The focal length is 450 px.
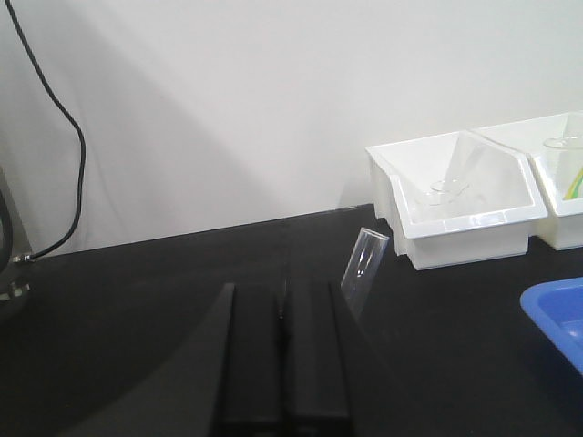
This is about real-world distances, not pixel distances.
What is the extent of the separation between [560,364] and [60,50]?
77.6cm

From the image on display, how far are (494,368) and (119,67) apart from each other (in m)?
0.67

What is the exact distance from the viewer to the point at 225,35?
71.3cm

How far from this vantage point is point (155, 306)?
57.1cm

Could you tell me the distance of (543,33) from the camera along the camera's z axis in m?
0.71

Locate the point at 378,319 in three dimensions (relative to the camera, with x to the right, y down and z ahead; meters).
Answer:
(0.094, 0.122, 0.463)

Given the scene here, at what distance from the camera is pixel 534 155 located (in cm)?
52.2

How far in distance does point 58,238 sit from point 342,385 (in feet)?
2.81

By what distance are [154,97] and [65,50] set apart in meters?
0.15

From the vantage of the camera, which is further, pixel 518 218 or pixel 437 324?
pixel 518 218

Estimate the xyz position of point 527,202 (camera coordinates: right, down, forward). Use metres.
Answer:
(0.268, 0.002, 0.505)

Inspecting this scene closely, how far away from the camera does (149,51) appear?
72.1 centimetres

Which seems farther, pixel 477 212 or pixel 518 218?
pixel 477 212

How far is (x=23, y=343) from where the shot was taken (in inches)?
21.34

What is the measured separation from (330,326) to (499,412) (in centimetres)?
30.5

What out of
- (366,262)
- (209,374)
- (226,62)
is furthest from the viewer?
(226,62)

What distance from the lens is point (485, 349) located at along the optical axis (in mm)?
393

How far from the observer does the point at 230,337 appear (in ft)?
0.29

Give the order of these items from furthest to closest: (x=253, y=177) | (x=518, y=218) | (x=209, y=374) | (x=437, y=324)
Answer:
(x=253, y=177) > (x=518, y=218) > (x=437, y=324) > (x=209, y=374)

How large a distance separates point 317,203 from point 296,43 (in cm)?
27.1

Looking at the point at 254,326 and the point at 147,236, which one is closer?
the point at 254,326

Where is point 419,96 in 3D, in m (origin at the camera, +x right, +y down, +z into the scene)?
(0.218, -0.170, 0.740)

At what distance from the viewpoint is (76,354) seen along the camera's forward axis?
499 millimetres
